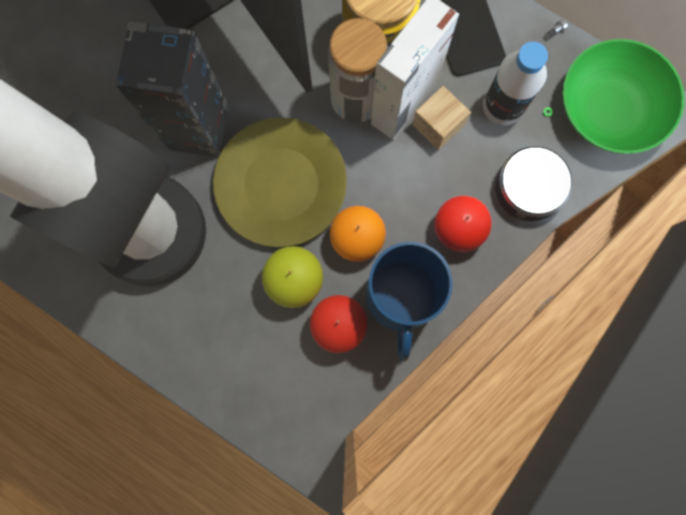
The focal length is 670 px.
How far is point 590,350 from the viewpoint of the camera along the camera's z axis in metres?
0.38

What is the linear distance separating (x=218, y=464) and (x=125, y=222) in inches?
37.61

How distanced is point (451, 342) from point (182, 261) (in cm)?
32.3

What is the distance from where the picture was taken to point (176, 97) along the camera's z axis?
2.110 feet

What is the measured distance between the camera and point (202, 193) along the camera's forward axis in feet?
2.68

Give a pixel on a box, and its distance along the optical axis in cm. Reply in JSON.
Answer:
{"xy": [412, 67], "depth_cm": 66.0}

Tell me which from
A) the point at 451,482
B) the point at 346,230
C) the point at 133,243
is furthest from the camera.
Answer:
the point at 346,230

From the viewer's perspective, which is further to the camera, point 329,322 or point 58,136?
point 329,322

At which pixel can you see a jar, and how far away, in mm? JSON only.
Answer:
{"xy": [355, 68], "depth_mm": 687}

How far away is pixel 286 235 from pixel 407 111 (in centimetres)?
20.3

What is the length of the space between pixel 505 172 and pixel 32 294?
0.58m

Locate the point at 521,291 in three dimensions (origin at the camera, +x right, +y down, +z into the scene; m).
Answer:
(0.155, 0.029, 0.583)

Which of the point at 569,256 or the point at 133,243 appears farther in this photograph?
the point at 133,243

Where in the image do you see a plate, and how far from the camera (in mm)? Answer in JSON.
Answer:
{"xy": [280, 181], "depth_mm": 814}

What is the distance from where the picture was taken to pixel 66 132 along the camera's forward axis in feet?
1.82

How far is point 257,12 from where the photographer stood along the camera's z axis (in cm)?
71.9

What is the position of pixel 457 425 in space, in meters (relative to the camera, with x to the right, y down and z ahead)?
(0.063, 0.093, 0.372)

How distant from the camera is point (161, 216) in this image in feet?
2.33

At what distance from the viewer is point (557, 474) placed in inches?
12.44

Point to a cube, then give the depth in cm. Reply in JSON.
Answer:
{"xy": [441, 117], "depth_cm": 78.2}

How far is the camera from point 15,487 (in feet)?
4.68
